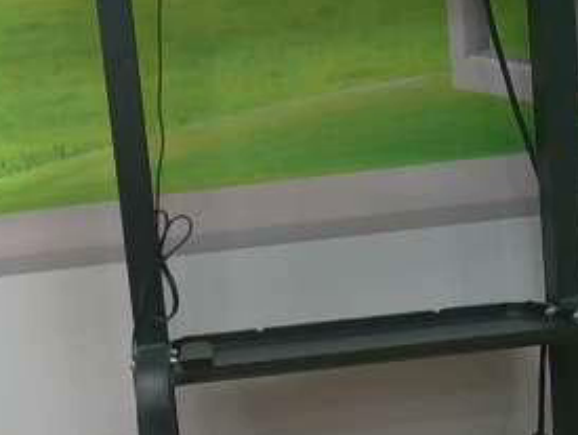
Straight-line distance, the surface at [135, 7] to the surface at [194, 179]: 24.0 cm.
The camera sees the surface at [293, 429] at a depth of 114.5 cm.
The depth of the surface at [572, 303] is 102.6 cm.
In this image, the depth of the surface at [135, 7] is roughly 112.7 cm.
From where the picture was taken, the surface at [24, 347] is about 111.1 cm away.
